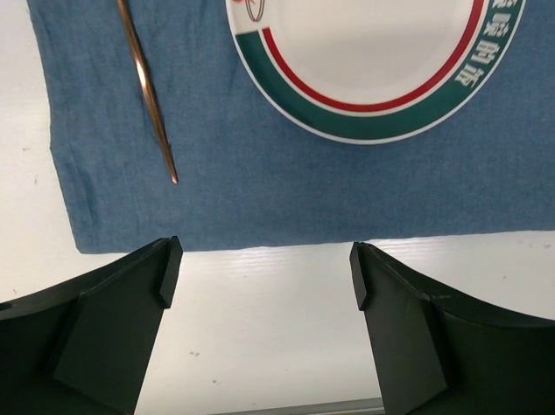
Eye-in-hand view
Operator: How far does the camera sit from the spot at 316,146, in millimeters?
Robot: About 274 millimeters.
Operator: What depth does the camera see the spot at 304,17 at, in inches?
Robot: About 9.5 inches.
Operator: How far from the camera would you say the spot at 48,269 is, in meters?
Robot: About 0.304 meters.
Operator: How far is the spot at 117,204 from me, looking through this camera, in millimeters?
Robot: About 280 millimeters.
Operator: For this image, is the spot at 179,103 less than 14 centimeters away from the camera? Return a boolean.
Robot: False
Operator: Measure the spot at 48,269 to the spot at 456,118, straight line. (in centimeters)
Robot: About 37.0 centimeters.
